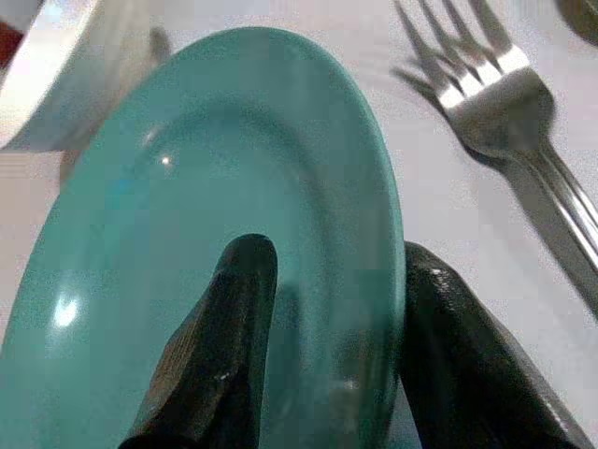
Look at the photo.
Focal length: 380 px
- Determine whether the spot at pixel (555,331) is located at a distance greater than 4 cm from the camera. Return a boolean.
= True
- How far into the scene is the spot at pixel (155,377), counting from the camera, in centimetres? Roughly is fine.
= 6
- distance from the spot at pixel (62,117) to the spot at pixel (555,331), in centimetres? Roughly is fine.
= 21
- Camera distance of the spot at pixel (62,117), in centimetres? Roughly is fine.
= 18
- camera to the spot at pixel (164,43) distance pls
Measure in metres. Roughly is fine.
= 0.23
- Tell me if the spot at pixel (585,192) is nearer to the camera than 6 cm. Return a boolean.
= False
